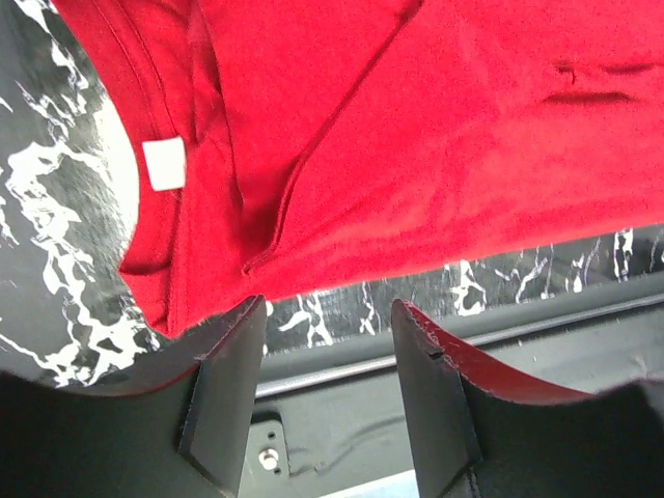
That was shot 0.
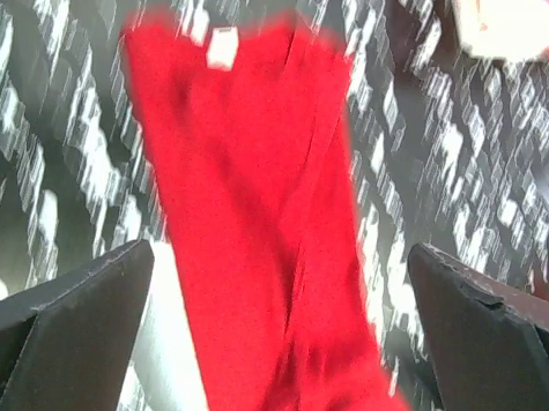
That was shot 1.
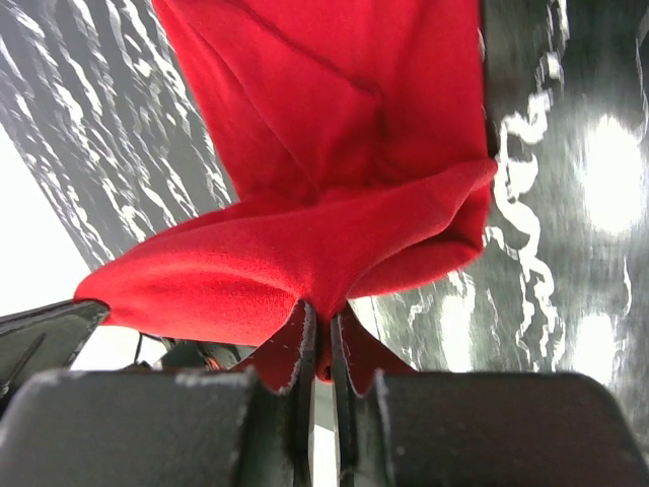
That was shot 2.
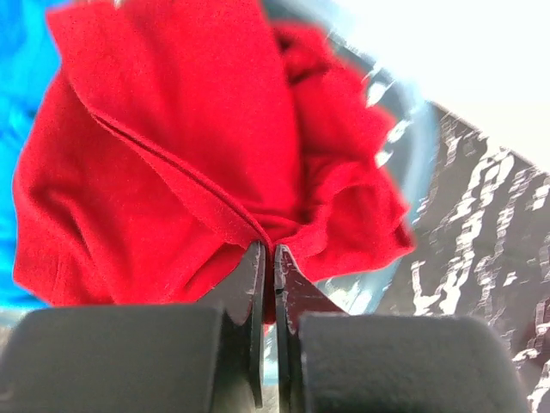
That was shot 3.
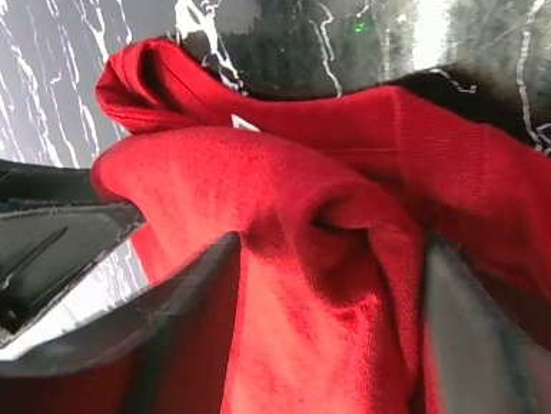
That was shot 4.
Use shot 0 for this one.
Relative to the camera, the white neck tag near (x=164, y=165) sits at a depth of 21.8 cm.
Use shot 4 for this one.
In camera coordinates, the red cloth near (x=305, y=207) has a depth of 13.1 cm.
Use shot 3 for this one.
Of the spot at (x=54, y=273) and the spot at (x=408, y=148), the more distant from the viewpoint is the spot at (x=408, y=148).
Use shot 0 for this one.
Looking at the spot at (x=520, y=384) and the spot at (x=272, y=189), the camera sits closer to the spot at (x=520, y=384).
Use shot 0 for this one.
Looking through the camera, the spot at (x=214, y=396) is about 8.5 cm away.
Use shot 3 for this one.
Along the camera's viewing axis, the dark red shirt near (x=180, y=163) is 15.2 cm out.
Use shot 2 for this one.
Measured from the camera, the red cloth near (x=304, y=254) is 15.2 cm away.
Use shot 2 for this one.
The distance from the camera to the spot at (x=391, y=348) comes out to 9.0 cm.
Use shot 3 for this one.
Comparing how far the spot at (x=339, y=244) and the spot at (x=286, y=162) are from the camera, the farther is the spot at (x=339, y=244).
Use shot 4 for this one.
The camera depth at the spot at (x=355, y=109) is 15.2 cm.
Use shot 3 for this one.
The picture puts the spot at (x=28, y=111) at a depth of 19.1 cm.
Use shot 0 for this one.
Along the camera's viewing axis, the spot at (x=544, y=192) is 29.5 cm out.
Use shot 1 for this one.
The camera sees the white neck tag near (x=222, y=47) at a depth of 47.8 cm.
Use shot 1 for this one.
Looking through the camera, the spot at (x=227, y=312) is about 46.0 cm away.
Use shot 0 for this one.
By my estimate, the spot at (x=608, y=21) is 25.8 cm from the camera.
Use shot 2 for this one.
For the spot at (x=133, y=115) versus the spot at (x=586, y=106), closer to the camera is the spot at (x=586, y=106).
